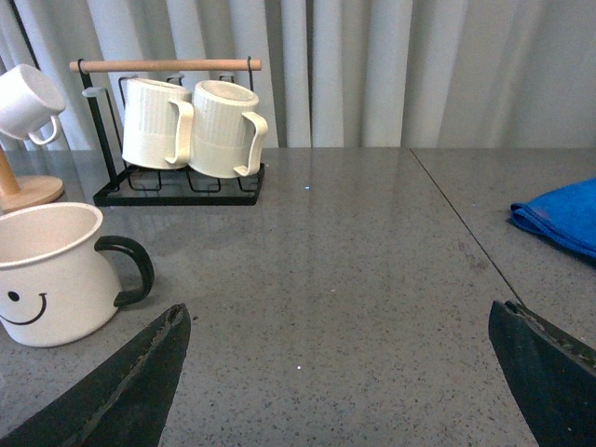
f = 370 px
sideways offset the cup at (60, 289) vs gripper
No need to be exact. Left: 181 mm
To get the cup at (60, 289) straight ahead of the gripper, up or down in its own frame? Down
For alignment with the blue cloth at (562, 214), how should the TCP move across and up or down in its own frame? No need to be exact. Right: 297 mm and down: 131 mm
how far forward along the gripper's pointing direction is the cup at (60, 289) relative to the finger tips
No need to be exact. About 133 mm
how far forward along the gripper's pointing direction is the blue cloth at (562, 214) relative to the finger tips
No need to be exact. About 303 mm
